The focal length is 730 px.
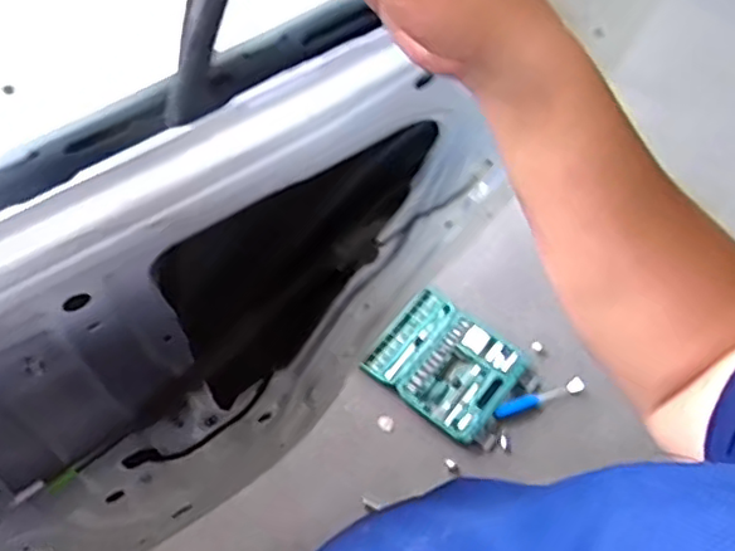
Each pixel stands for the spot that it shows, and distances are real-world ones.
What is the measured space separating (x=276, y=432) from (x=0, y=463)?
0.368 meters

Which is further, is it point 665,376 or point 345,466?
point 345,466

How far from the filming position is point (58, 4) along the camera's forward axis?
51.83 inches

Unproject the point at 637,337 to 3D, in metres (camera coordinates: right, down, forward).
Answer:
(0.148, 0.034, 0.399)

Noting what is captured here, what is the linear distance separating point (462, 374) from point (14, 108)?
3.513 ft

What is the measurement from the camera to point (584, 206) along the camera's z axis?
0.371 m

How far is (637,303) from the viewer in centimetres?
38.9

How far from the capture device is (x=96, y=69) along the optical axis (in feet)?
4.741

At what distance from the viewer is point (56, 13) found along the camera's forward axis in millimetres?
1335

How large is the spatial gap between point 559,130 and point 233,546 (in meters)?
1.319

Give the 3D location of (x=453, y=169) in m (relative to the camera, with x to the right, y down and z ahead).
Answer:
(0.075, -0.093, 0.637)

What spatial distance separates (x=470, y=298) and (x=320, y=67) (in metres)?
1.224

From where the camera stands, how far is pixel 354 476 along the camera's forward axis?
1506 millimetres

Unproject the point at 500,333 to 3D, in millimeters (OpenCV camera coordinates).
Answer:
(289, 127, 1591)

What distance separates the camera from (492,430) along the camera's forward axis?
1.504 meters

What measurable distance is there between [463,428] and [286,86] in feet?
3.892

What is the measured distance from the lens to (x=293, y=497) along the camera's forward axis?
1.496 meters

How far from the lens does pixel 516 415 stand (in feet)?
4.983

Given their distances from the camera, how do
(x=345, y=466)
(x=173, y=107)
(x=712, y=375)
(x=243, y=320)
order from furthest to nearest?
(x=345, y=466)
(x=243, y=320)
(x=173, y=107)
(x=712, y=375)

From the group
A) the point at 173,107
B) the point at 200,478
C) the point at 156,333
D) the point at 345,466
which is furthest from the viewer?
the point at 345,466

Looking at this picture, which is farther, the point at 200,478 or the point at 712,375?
the point at 200,478

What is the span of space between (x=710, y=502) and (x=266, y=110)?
0.307 m

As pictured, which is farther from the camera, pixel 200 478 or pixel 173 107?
pixel 200 478
